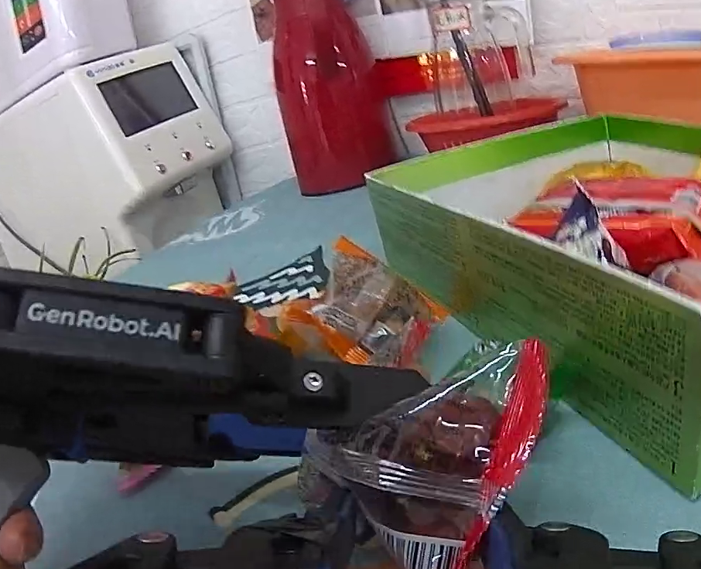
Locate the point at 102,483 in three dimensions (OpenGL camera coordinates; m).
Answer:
(-0.125, -0.093, -0.254)

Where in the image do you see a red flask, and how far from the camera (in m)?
[323, 90], 0.670 m

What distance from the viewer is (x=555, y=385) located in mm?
219

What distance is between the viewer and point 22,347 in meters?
0.10

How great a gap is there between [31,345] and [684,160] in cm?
39.6

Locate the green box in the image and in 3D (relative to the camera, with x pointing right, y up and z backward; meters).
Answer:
[610, 337], at (0.083, -0.016, -0.171)

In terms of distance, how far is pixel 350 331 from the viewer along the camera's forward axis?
10.21 inches

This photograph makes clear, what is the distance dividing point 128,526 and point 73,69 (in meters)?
0.69

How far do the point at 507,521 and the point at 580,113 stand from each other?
665mm

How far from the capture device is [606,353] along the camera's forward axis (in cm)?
17.6

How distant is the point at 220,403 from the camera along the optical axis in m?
0.12

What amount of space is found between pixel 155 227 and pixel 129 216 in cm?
5.3

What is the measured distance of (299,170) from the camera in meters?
0.73

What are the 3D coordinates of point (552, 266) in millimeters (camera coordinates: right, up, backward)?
(69, 7, -191)

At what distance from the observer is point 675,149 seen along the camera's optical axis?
353mm

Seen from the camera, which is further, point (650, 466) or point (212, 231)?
point (212, 231)

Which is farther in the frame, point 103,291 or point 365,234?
point 365,234

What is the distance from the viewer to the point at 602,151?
42.1cm

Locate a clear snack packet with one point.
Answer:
[439,437]
